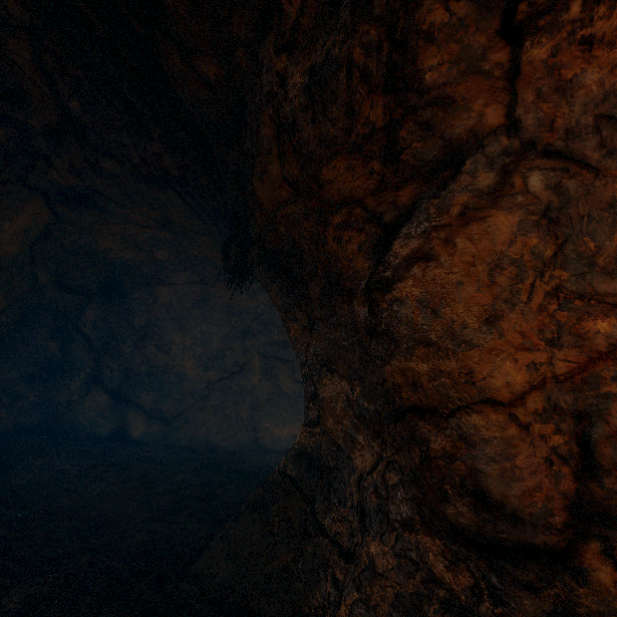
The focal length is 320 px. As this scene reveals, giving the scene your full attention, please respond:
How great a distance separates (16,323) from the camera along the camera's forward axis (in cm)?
737

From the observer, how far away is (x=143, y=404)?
827 centimetres

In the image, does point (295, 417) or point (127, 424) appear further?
point (295, 417)

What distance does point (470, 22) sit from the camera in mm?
1406

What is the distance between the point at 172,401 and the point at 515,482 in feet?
28.2

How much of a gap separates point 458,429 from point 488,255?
823 millimetres

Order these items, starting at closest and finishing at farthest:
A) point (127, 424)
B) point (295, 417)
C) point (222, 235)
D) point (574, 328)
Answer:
point (574, 328) < point (222, 235) < point (127, 424) < point (295, 417)

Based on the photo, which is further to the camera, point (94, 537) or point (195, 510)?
point (195, 510)

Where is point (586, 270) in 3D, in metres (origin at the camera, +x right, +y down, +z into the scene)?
(1.25, -0.17, 1.43)

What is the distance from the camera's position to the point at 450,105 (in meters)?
1.59

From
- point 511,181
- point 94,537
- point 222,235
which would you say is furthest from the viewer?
point 222,235

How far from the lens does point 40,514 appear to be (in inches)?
160

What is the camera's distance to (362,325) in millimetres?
2131

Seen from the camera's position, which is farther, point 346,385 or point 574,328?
point 346,385

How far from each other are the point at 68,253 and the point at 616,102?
7783 millimetres

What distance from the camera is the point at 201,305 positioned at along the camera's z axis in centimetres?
881

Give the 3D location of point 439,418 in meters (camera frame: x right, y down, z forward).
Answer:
(0.65, 0.55, 1.59)

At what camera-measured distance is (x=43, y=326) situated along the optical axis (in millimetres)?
7759

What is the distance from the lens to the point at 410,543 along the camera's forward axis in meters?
1.92

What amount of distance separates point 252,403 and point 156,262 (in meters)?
4.47

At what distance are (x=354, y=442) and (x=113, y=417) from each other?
24.5 feet

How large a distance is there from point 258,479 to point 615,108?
22.0ft

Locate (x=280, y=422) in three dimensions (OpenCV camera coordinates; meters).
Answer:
(-0.78, 3.19, 9.03)
